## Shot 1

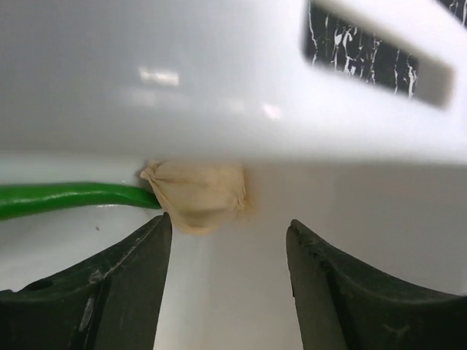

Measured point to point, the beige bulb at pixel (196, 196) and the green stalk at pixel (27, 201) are 0.07 meters apart.
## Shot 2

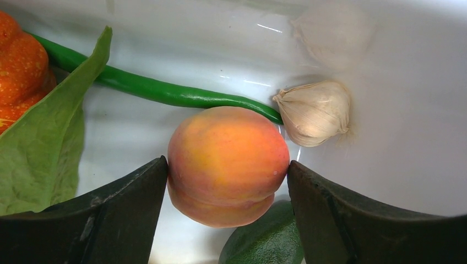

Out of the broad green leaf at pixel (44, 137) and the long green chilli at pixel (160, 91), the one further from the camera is the long green chilli.
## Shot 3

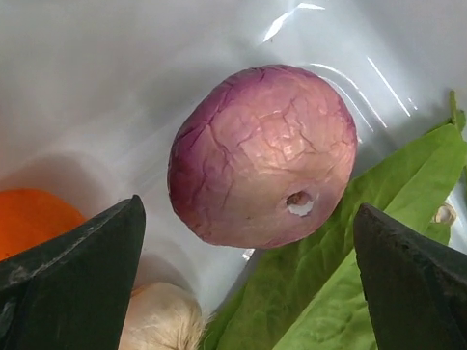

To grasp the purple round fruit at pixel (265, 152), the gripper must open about 0.07 meters.
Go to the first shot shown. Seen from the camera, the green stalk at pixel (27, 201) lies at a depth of 0.14 meters.
